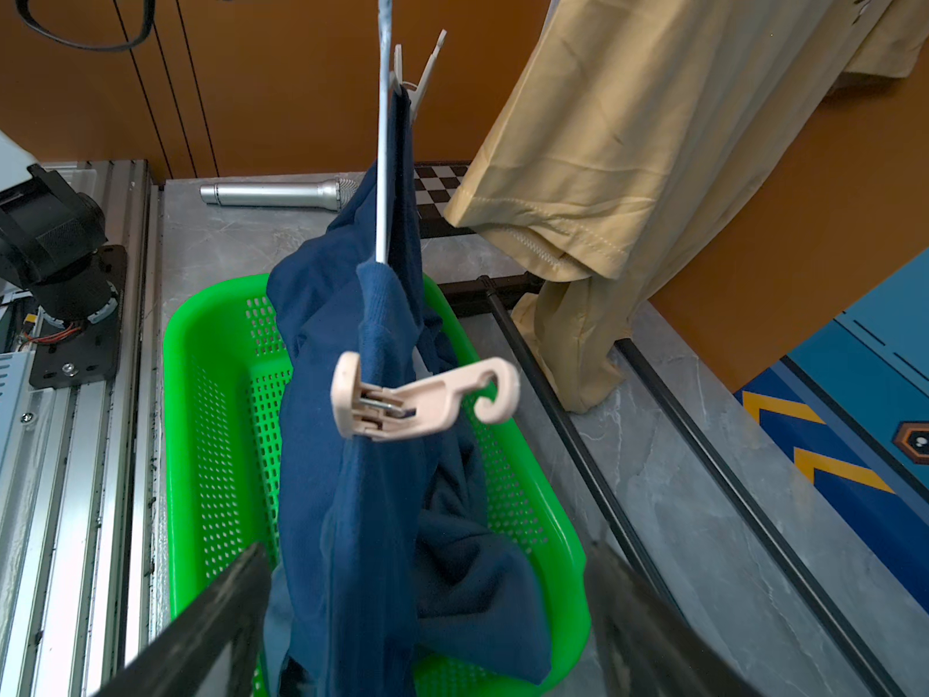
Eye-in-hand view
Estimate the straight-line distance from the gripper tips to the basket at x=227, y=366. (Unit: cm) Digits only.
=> 37.5
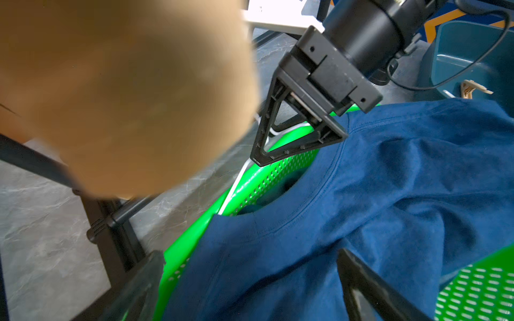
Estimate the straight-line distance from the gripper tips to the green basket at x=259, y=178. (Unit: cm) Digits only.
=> 11.6
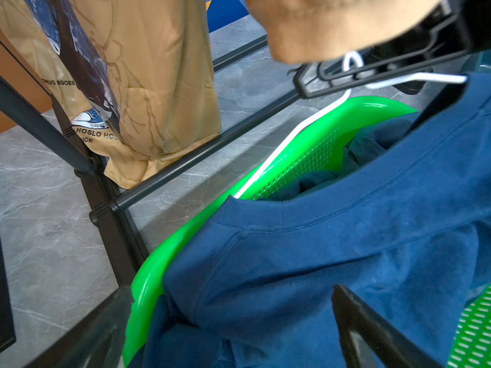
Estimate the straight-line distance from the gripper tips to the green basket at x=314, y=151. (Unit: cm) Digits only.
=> 20.6
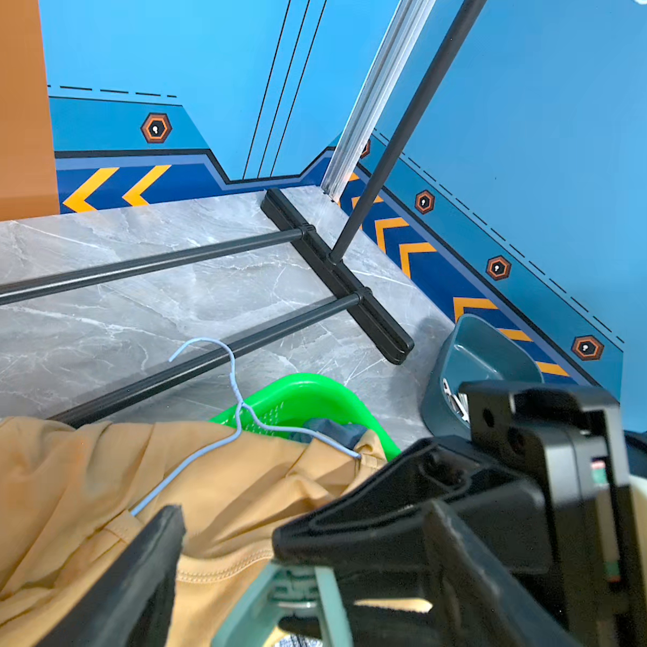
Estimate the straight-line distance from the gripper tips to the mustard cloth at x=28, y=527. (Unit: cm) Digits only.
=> 19.3
